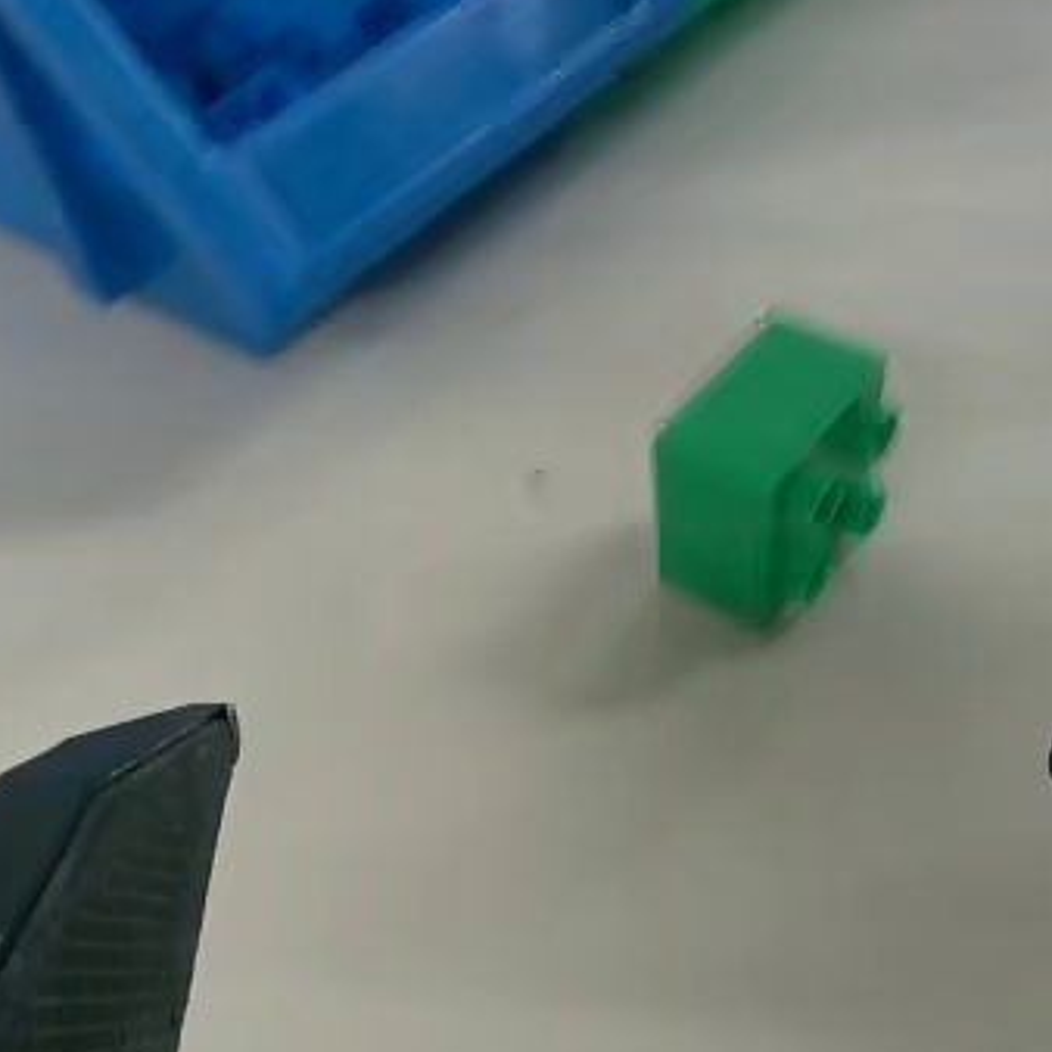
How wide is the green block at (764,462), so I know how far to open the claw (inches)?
1.4
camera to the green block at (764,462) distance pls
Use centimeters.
16.8
